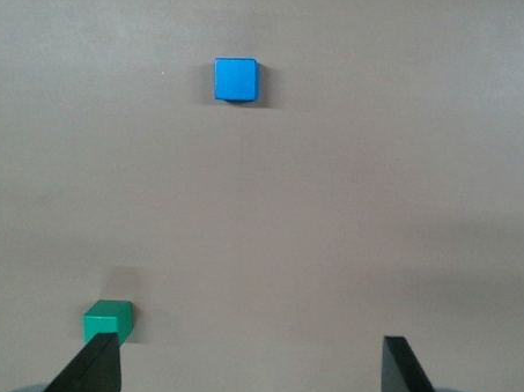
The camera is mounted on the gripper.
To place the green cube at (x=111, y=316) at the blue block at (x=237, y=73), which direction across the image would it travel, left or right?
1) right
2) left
1) right
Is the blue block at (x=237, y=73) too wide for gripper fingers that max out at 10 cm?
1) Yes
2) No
2) No
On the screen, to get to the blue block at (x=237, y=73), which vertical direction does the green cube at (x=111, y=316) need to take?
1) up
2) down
1) up
